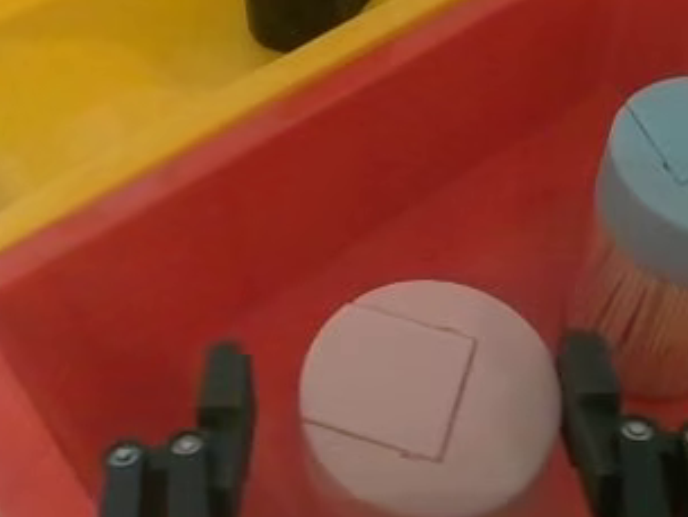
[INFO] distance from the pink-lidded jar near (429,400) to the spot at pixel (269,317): 4.5 inches
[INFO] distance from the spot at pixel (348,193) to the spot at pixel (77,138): 4.5 inches
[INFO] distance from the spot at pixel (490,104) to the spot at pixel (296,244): 3.1 inches
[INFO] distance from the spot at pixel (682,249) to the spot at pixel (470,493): 3.0 inches
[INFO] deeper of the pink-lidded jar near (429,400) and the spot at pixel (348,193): The spot at pixel (348,193)
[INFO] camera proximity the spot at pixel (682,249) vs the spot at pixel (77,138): The spot at pixel (682,249)
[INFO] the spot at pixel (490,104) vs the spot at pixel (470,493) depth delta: 4.9 inches
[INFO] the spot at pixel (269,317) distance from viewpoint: 10.9 inches
